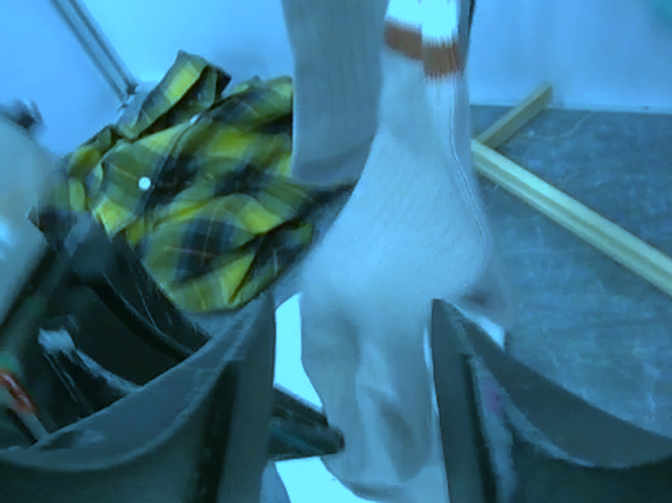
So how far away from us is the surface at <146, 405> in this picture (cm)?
8.9
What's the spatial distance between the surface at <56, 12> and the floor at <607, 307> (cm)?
85.4
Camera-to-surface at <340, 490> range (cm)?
51.4
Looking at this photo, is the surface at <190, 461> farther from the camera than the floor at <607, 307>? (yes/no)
no
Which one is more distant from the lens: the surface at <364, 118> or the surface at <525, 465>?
surface at <364, 118>
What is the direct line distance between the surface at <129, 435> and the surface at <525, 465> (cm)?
4.5
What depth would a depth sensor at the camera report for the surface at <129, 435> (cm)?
7.7
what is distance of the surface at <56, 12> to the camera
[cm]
93.8
